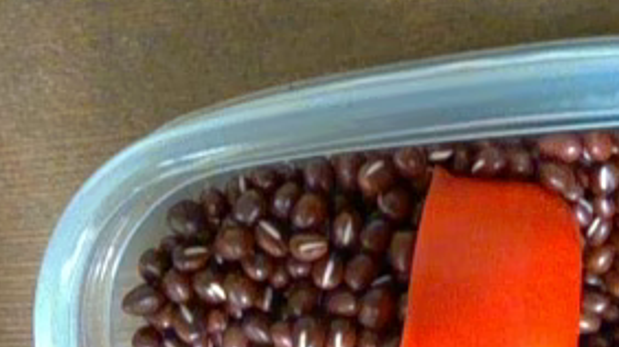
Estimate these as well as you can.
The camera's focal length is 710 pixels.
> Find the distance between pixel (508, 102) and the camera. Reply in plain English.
Depth: 10.8 centimetres.
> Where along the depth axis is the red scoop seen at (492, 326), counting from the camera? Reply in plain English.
Approximately 11.4 centimetres.
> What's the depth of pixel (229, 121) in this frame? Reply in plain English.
12.0 centimetres, roughly.
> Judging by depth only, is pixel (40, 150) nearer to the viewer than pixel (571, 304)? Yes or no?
No
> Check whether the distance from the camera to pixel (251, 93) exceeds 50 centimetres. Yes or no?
No
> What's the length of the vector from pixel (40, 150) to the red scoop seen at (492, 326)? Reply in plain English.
I'd say 15.5 centimetres.
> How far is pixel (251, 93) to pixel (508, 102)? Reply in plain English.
Approximately 9.9 centimetres.
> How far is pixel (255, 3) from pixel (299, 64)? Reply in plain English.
It's about 2.0 centimetres.
